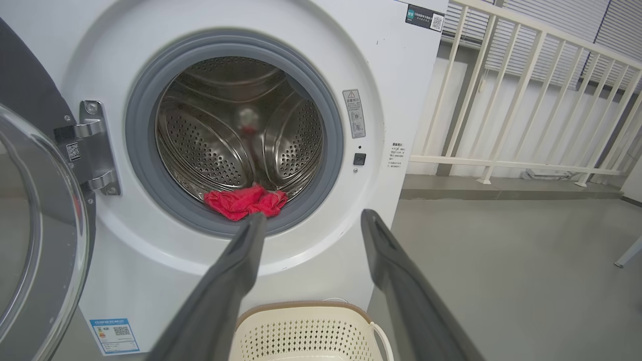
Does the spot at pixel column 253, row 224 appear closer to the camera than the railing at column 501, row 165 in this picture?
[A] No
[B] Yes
B

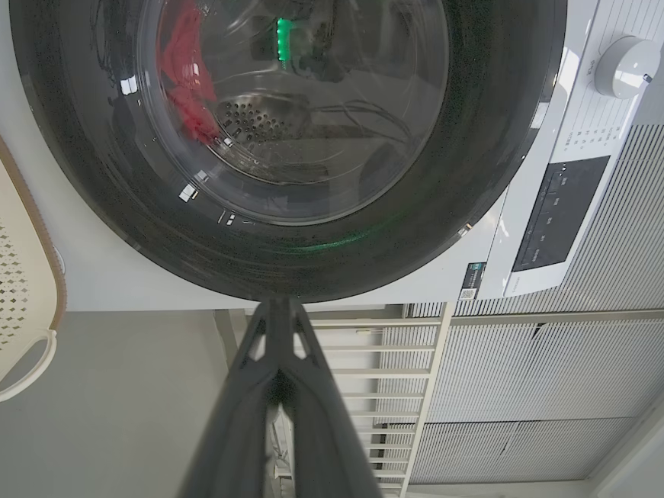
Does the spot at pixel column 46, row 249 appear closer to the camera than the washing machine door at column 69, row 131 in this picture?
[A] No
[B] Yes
A

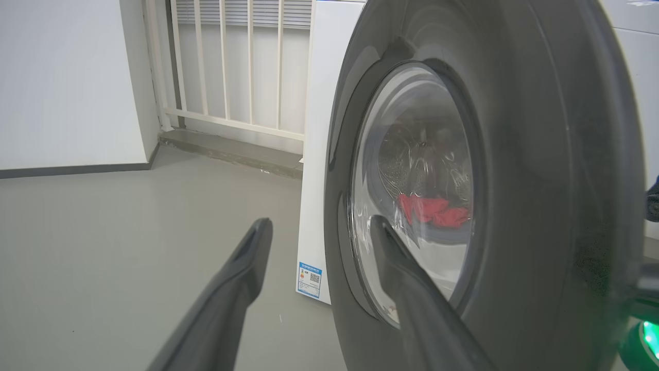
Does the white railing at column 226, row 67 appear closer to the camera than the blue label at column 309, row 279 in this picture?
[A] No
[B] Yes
A

